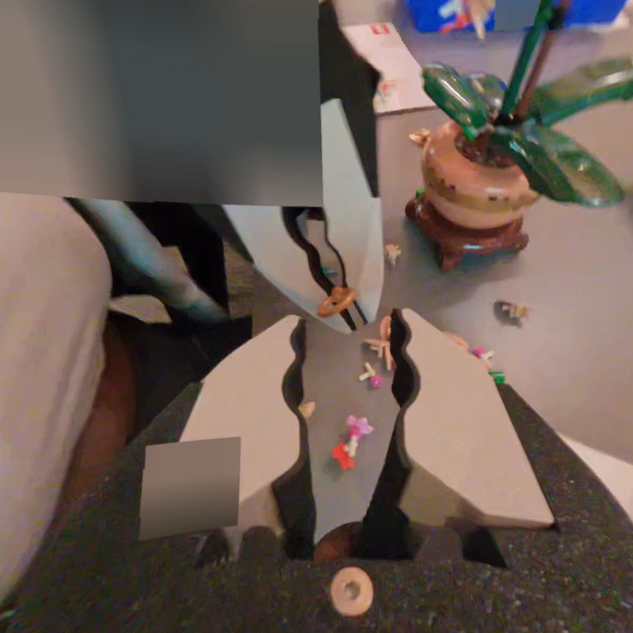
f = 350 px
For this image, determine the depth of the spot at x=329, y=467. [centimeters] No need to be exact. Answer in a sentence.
The z-distance from the camera to the spot at x=329, y=467 is 19 centimeters.
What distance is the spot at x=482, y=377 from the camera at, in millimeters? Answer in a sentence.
The spot at x=482, y=377 sits 88 millimeters from the camera.
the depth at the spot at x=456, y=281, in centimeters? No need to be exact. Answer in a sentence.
The distance between the lens and the spot at x=456, y=281 is 25 centimeters.
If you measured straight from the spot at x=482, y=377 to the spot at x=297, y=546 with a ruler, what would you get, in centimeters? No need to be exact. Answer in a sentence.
Going straight from the spot at x=482, y=377 to the spot at x=297, y=546 covers 14 centimeters.
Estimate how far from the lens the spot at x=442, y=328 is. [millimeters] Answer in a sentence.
The estimated depth of the spot at x=442, y=328 from the camera is 230 millimeters.
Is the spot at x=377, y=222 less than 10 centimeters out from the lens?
no
